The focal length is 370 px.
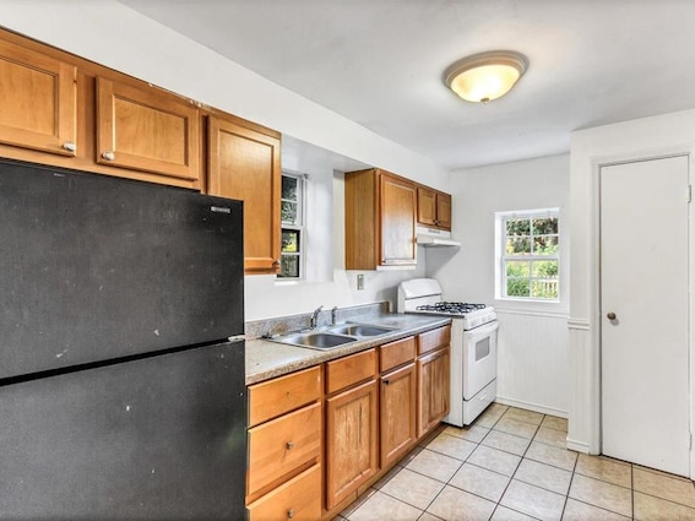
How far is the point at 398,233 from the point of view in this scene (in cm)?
303

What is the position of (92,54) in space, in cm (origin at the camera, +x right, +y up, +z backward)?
(-91, 74, -137)

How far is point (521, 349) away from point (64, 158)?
11.7 feet

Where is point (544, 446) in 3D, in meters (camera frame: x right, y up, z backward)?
(1.47, -1.38, -2.71)

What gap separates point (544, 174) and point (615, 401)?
1.94 metres

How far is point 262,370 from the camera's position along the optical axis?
1.59 meters

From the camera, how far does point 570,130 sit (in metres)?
2.67

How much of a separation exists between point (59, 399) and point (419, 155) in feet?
10.0

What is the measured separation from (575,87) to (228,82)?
6.07 ft

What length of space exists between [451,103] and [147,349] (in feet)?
6.82

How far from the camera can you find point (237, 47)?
1.71 m

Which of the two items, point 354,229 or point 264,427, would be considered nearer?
point 264,427

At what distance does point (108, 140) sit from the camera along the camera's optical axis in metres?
1.38

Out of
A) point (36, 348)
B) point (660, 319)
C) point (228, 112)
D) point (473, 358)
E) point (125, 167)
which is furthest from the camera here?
point (473, 358)

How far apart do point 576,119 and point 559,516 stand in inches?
95.4

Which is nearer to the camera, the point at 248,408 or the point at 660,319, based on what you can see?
the point at 248,408

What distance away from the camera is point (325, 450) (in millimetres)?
1918

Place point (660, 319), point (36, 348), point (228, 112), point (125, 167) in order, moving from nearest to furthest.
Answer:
point (36, 348)
point (125, 167)
point (228, 112)
point (660, 319)

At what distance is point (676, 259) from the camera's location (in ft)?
7.71

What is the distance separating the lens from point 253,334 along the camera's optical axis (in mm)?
2272

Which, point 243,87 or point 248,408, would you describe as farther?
point 243,87

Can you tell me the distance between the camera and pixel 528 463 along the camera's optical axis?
2491 mm

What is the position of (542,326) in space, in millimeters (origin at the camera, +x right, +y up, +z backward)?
(1779, -604, -3335)
